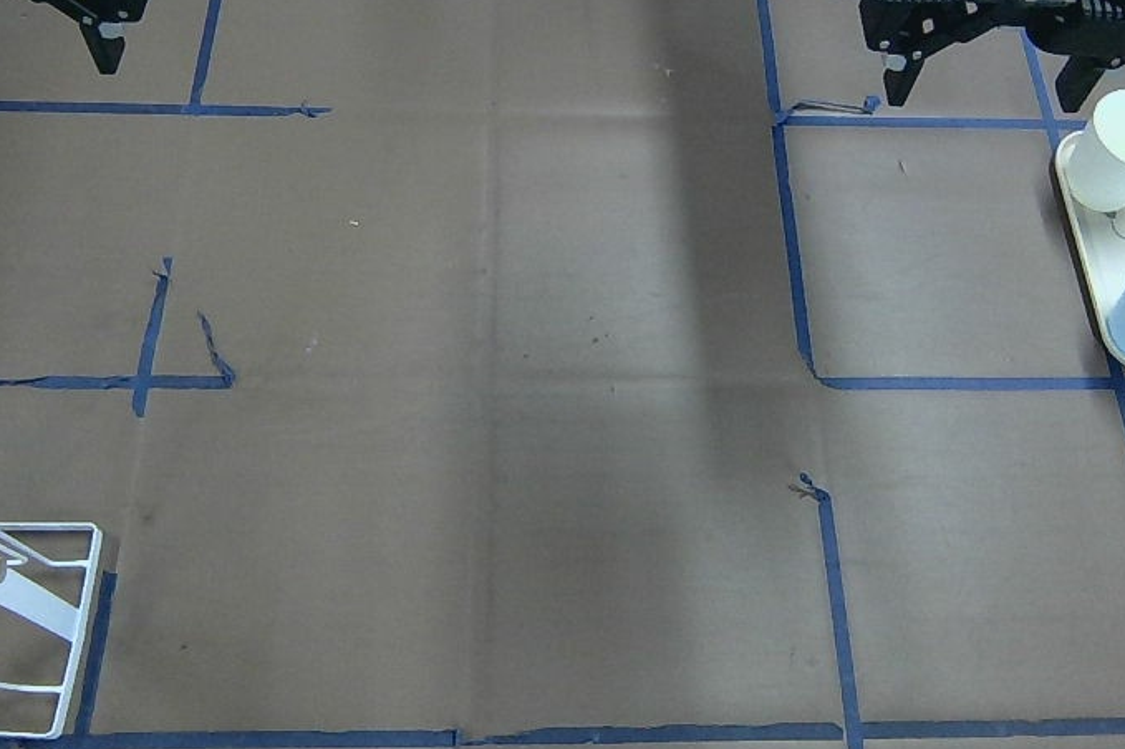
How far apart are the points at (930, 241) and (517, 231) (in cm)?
33.5
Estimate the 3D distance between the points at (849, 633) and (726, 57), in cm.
48.6
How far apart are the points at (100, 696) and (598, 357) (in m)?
0.400
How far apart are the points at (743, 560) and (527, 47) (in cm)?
46.4
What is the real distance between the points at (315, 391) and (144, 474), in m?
0.128
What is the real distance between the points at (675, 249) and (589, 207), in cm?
7.8
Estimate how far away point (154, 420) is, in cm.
82.8
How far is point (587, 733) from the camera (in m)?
0.739
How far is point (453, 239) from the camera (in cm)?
90.9
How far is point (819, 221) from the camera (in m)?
0.938
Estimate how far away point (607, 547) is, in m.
0.799
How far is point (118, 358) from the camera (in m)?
0.849
